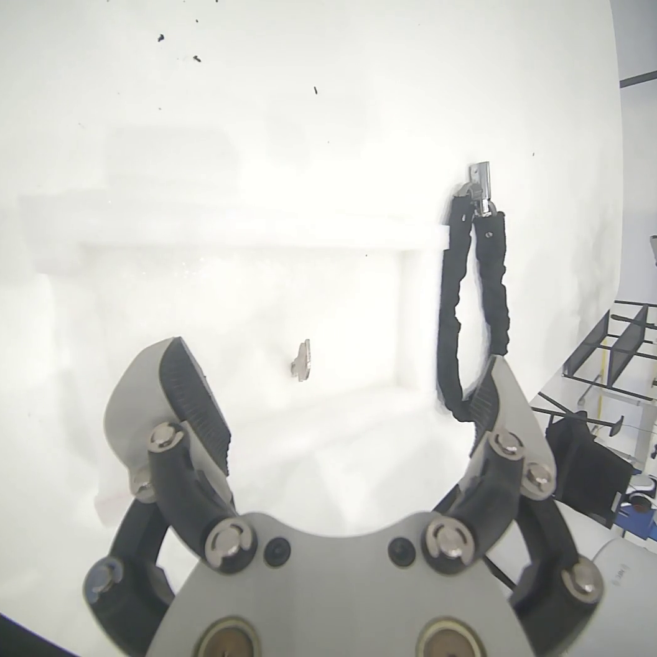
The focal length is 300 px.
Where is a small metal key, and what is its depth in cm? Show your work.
Location: (300, 369)
Endpoints: (300, 343), (300, 381)
Span in the image = 381 - 343 = 38 px
Actual span: about 2.8 cm
Depth = focal length * actual span / span in the image = 300 * 2.8 / 38 = 22.1 cm
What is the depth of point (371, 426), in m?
0.24
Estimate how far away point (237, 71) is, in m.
0.17
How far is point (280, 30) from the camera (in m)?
0.18
